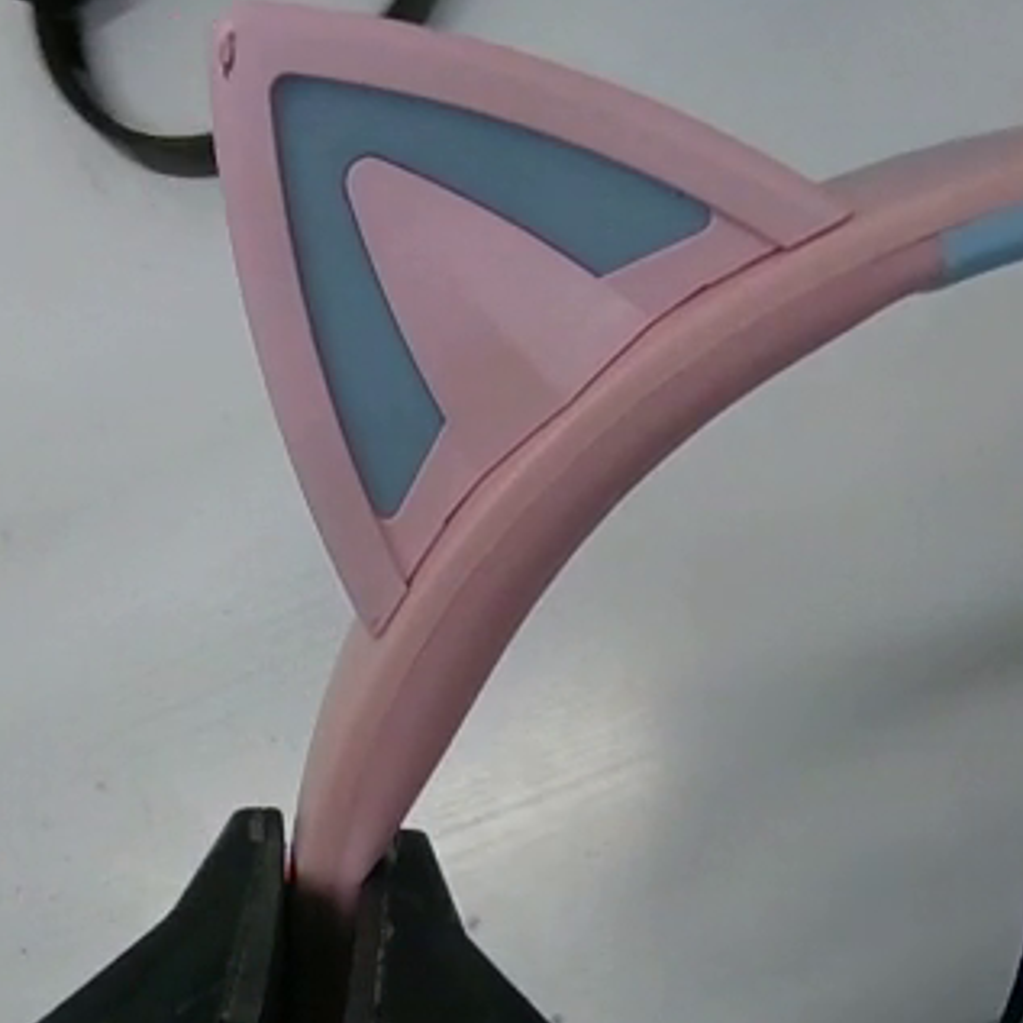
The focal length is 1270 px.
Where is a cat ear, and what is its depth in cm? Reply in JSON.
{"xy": [463, 221], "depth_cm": 10.2}
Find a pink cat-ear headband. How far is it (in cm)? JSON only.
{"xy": [511, 269], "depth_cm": 10.3}
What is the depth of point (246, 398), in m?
0.43
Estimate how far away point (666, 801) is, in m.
0.38
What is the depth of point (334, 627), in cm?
41.3
